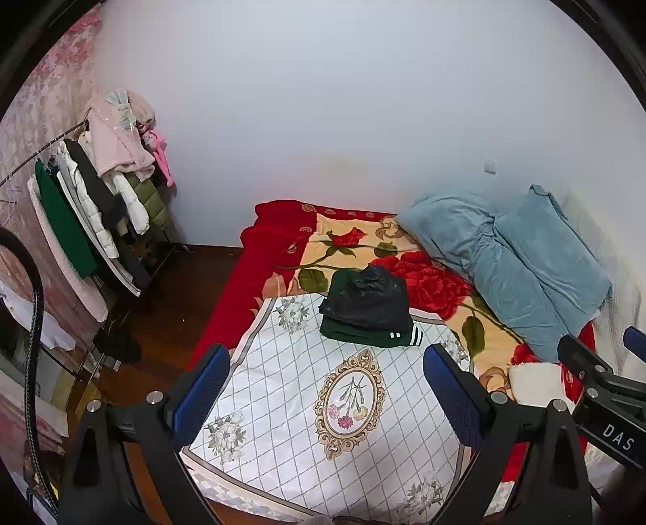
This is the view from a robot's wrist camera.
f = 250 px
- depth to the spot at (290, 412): 62.4 cm
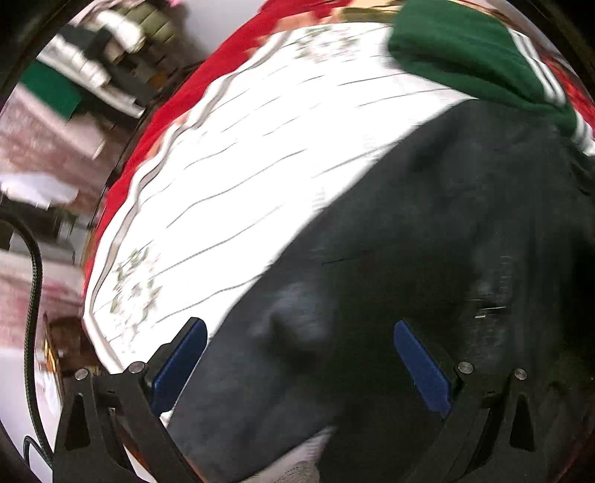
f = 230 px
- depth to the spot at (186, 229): 22.3 cm
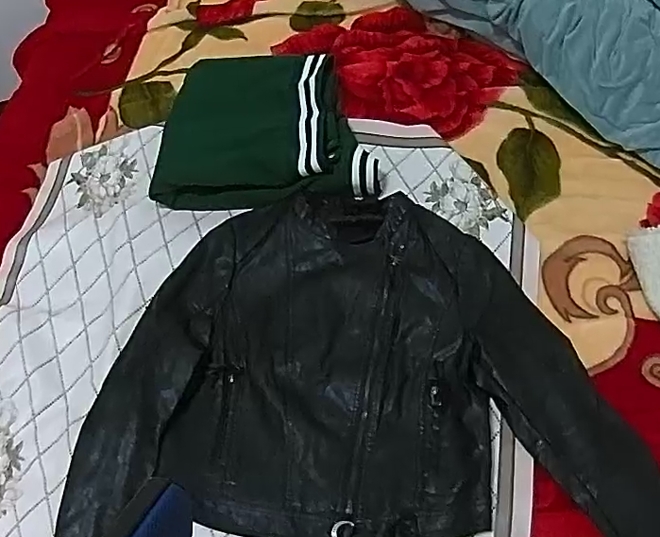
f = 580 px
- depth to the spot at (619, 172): 85.2 cm
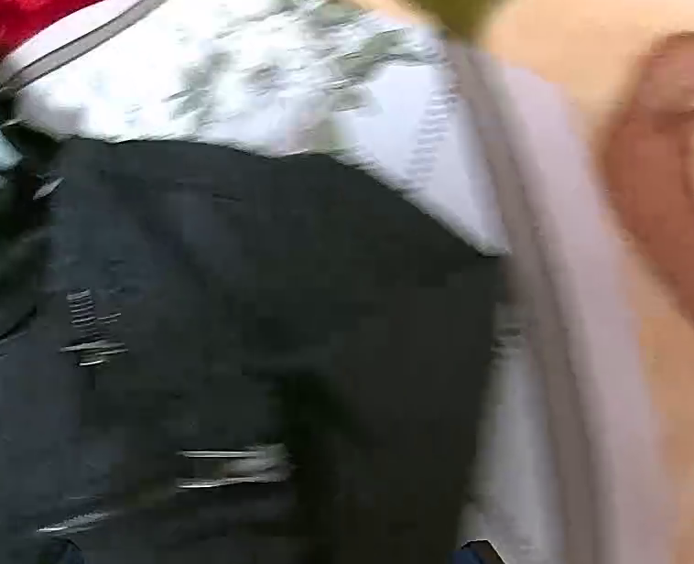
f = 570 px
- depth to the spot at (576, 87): 20.4 cm
